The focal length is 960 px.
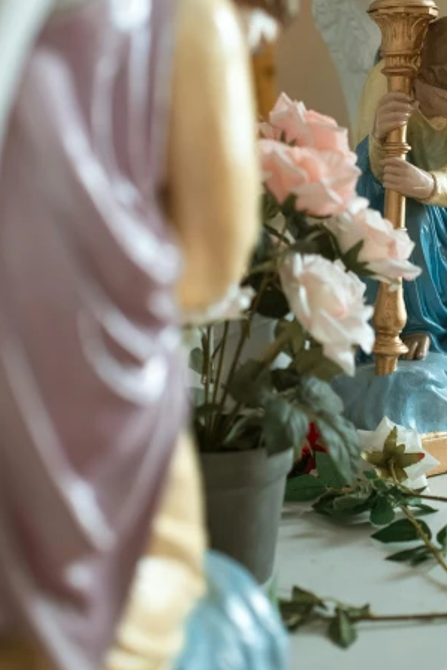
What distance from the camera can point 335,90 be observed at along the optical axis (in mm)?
2210

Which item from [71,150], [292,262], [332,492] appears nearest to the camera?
[71,150]

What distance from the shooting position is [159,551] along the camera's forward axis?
48 cm

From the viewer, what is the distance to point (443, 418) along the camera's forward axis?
1.13 m

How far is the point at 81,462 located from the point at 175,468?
93mm

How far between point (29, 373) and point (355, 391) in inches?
31.1

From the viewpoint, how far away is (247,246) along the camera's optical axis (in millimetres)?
445

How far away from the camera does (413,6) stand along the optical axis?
1.02 metres

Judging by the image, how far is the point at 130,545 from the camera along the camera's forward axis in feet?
1.37

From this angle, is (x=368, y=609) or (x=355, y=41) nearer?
(x=368, y=609)

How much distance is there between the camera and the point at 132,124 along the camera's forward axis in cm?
39

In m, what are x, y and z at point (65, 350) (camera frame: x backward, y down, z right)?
(-0.38, 0.01, -0.06)

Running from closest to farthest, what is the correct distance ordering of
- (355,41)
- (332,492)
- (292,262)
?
(292,262), (332,492), (355,41)

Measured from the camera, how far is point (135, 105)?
390 mm

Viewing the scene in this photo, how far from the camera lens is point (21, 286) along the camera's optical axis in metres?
0.37

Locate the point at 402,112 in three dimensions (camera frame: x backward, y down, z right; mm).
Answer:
(-1087, -257, 208)

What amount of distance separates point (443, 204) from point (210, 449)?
25.0 inches

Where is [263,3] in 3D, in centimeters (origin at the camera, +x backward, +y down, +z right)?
(-48, -17, 2)

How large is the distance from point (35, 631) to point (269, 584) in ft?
1.22

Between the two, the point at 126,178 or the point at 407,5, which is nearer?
the point at 126,178

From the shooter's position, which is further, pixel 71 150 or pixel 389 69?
pixel 389 69

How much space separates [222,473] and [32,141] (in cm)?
36

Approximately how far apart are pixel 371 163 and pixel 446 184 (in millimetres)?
102
